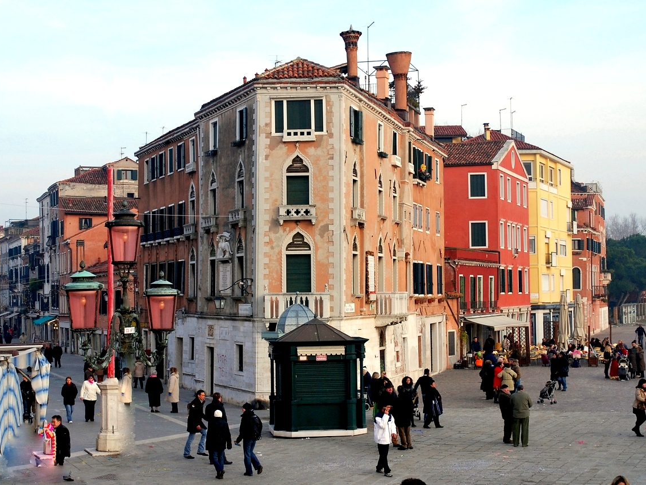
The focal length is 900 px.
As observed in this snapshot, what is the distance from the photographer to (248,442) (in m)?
18.0

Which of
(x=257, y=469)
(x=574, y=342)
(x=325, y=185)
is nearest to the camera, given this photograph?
(x=257, y=469)

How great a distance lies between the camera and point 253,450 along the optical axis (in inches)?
798

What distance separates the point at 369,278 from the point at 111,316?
1550cm

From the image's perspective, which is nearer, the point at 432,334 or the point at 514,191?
the point at 432,334

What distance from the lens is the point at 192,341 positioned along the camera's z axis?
37.8m

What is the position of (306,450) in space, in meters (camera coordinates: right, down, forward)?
(-0.38, 4.75, 20.62)

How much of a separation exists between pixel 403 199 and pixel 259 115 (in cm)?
985

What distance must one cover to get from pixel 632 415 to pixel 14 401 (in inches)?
667

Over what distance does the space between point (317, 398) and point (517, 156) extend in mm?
39114

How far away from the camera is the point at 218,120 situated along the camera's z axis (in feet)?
115

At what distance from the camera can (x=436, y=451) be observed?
20570 mm

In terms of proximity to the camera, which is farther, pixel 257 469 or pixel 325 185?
pixel 325 185

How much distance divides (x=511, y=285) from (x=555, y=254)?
36.9ft

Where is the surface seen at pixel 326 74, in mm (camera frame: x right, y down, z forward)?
(138, -5831, 31422)

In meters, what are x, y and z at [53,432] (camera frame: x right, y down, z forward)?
(-5.79, 4.08, 19.36)

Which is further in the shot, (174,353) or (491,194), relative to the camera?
(491,194)

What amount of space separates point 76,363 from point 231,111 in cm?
2625

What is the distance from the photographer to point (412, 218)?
4089cm

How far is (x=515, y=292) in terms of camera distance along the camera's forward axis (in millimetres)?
57535

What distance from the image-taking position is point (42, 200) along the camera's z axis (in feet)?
250

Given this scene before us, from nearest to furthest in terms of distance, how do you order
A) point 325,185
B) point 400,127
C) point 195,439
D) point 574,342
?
1. point 195,439
2. point 325,185
3. point 400,127
4. point 574,342

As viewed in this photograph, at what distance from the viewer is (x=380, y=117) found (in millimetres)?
36007
